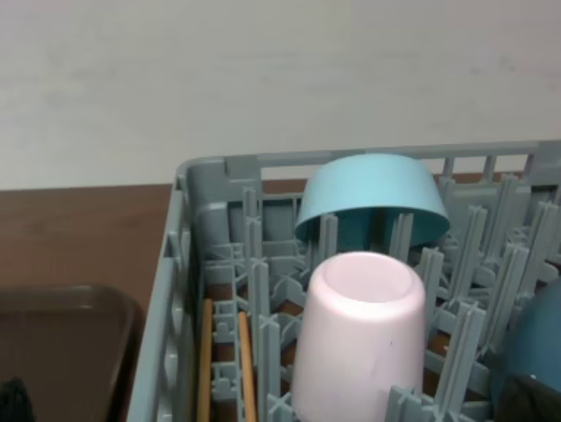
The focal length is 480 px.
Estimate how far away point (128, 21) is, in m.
0.526
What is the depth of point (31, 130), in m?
0.585
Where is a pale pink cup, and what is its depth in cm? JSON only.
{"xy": [360, 349], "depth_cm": 22.0}
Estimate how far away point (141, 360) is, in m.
0.205
